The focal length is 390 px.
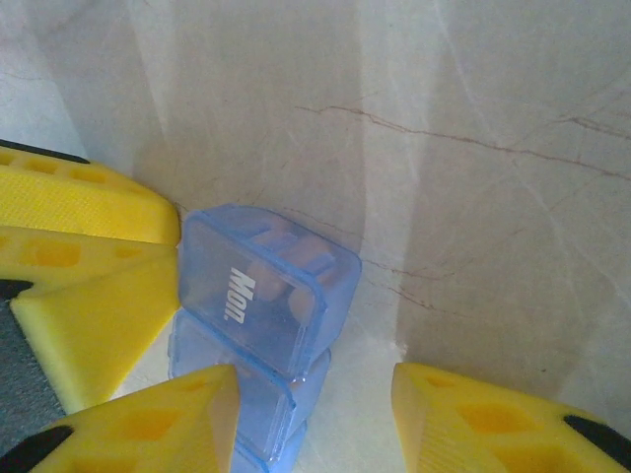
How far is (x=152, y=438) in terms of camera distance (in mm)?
63

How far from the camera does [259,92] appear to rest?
9.7 centimetres

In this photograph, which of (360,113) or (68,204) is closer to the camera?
(360,113)

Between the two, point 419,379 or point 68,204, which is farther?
point 68,204

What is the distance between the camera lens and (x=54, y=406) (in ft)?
0.25

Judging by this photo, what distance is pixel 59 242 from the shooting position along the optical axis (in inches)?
3.32

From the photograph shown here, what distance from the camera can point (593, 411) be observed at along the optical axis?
0.07 metres

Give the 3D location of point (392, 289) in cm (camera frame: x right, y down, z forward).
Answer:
(1.9, 1.2, 9.1)

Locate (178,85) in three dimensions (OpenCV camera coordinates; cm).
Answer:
(-3.8, -4.4, 11.1)

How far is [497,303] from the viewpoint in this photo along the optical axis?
7.8 centimetres

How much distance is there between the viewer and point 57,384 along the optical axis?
74mm

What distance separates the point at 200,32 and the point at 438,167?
72 millimetres

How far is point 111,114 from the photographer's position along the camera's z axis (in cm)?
13.2

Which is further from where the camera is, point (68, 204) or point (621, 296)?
point (68, 204)

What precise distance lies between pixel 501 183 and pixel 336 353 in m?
0.06

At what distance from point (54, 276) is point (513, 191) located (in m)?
0.09

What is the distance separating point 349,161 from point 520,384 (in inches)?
2.36

